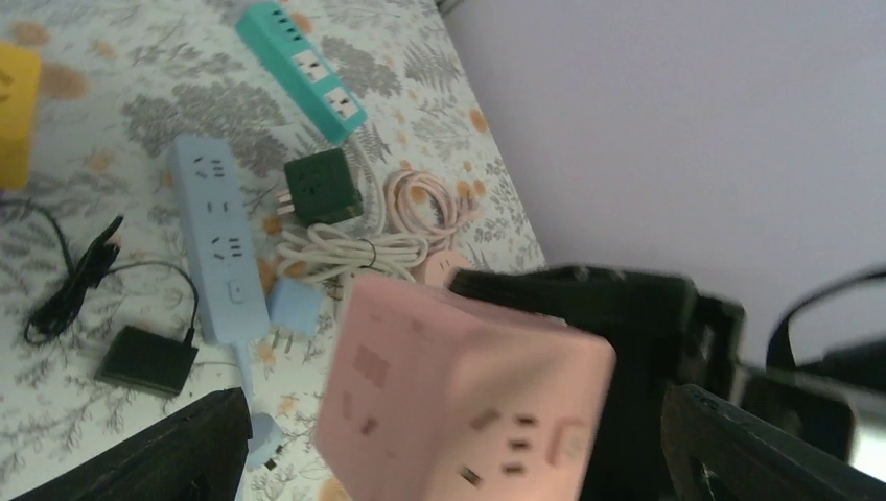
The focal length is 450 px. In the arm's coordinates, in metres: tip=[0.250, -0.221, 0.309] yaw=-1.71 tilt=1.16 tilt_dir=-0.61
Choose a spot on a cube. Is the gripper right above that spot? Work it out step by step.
Cube: pixel (469, 383)
Spot straight below the gripper: (414, 419)
Error right in the picture ≈ 0.006 m
Error up in the picture ≈ 0.007 m
Picture right, in the arm's axes = (cos(yaw), sin(yaw)) = (cos(-1.71), sin(-1.71)) = (-0.139, -0.990)
Picture up, in the arm's axes = (-sin(yaw), cos(yaw)) = (0.990, -0.139)
Move = error right × picture right + error up × picture up = 0.006 × (-0.139, -0.990) + 0.007 × (0.990, -0.139) = (0.006, -0.007) m
Target = tip + move = (0.250, -0.221) + (0.006, -0.007) = (0.256, -0.228) m
Length of the move = √(0.006² + (-0.007)²) = 0.009 m
Lined up (within 0.02 m)? 0.009 < 0.02, so yes
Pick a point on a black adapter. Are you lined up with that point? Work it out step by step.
Black adapter: pixel (148, 360)
Spot straight below the gripper: (414, 419)
Error right in the picture ≈ -0.006 m
Error up in the picture ≈ 0.066 m
Picture right, in the arm's axes = (cos(yaw), sin(yaw)) = (cos(-1.71), sin(-1.71)) = (-0.139, -0.990)
Picture up, in the arm's axes = (-sin(yaw), cos(yaw)) = (0.990, -0.139)
Move = error right × picture right + error up × picture up = -0.006 × (-0.139, -0.990) + 0.066 × (0.990, -0.139) = (0.066, -0.003) m
Target = tip + move = (0.250, -0.221) + (0.066, -0.003) = (0.316, -0.224) m
Length of the move = √(0.066² + (-0.003)²) = 0.066 m
Lined up (within 0.02 m)? 0.066 ≥ 0.02, so no
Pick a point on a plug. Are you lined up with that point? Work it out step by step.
Plug: pixel (324, 200)
Spot straight below the gripper: (414, 419)
Error right in the picture ≈ 0.082 m, ignoring height (the point only appears left of the landing spot because of the viewpoint)
Error up in the picture ≈ 0.222 m
Picture right, in the arm's axes = (cos(yaw), sin(yaw)) = (cos(-1.71), sin(-1.71)) = (-0.139, -0.990)
Picture up, in the arm's axes = (-sin(yaw), cos(yaw)) = (0.990, -0.139)
Move = error right × picture right + error up × picture up = 0.082 × (-0.139, -0.990) + 0.222 × (0.990, -0.139) = (0.208, -0.112) m
Target = tip + move = (0.250, -0.221) + (0.208, -0.112) = (0.458, -0.333) m
Length of the move = √(0.208² + (-0.112)²) = 0.236 m
Lined up (within 0.02 m)? 0.236 ≥ 0.02, so no
